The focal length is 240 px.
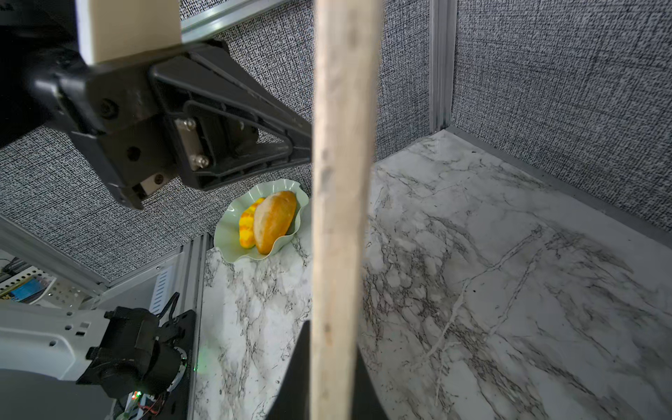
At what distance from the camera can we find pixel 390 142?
2.109 ft

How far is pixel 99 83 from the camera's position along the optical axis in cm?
10.0

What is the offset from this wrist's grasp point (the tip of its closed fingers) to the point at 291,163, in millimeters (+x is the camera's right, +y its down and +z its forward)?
(-20, -71, 32)

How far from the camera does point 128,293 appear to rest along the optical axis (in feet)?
1.97

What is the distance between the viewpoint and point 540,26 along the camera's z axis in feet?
1.28

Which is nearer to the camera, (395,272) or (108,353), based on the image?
(108,353)

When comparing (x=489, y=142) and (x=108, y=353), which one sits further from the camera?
(x=489, y=142)

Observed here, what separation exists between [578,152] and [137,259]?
39.17 inches

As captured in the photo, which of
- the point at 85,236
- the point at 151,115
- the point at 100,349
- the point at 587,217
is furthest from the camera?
the point at 85,236

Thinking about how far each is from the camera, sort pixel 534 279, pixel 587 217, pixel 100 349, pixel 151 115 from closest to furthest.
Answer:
pixel 151 115 → pixel 100 349 → pixel 534 279 → pixel 587 217

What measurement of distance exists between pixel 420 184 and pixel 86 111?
0.55 m

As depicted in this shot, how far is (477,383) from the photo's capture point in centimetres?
28.7

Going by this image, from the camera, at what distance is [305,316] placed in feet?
1.32

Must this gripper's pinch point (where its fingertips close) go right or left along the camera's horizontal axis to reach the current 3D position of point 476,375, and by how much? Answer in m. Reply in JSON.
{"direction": "right", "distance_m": 0.185}

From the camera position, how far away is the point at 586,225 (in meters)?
0.38

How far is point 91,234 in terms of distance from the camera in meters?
0.56

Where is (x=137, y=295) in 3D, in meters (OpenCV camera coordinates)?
(-0.475, 0.214, 0.586)

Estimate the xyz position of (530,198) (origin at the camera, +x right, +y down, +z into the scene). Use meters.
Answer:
(0.378, -0.008, 0.436)

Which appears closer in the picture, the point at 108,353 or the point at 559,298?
the point at 108,353

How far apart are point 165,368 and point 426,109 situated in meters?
0.74

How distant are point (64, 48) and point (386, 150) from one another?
24.21 inches

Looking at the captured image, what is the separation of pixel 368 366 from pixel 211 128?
13.57 inches

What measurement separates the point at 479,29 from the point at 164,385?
83.8cm

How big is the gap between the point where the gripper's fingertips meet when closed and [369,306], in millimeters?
317

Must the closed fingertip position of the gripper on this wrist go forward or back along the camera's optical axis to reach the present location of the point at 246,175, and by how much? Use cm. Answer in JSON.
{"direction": "forward", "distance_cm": 4.6}

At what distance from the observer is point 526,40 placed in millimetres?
415

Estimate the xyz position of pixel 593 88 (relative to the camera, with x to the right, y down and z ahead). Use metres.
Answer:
(0.402, -0.162, 0.354)
